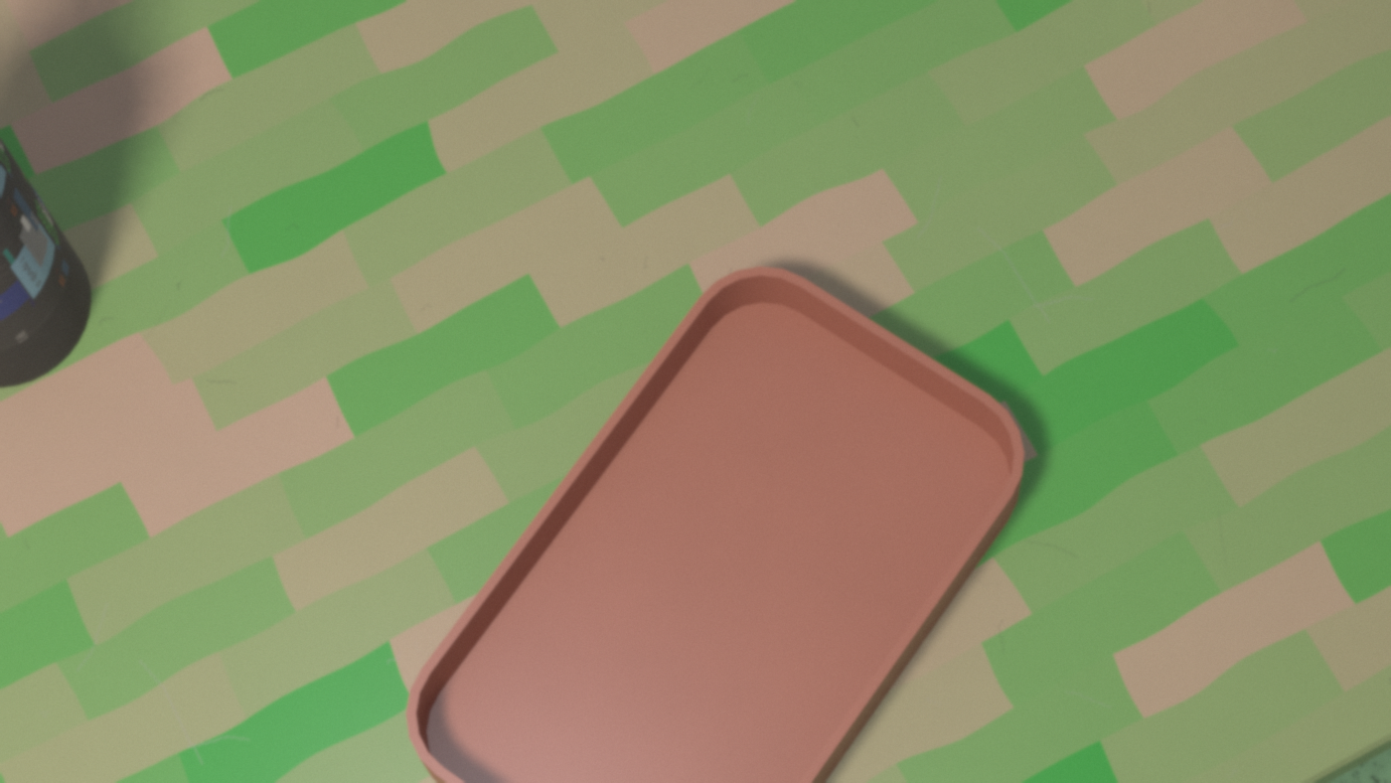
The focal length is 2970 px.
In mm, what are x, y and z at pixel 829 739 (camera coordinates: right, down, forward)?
(53, 138, 1175)

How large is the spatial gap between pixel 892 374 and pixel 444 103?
0.773 ft

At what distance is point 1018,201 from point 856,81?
90mm

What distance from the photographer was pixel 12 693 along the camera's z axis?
4.053ft

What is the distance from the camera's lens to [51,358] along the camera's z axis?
1274 millimetres

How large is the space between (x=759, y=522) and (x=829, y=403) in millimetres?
60

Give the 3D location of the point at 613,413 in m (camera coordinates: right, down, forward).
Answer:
(-0.034, 0.009, 1.226)

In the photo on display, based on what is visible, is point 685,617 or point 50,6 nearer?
point 685,617

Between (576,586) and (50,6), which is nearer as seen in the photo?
(576,586)

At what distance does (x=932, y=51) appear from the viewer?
1.312 metres

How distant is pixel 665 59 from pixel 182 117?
21.6 centimetres

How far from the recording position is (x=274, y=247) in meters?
1.297

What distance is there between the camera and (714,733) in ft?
3.971

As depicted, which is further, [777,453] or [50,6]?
[50,6]

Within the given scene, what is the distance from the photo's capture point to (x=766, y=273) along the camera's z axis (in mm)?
1243

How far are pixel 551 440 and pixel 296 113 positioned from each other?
19.4 cm

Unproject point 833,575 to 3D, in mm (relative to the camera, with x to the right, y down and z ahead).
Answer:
(57, 76, 1230)

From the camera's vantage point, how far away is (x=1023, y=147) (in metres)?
1.294

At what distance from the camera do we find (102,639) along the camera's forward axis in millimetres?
1241

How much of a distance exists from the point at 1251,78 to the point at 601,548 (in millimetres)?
352

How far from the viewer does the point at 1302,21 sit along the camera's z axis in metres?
1.307
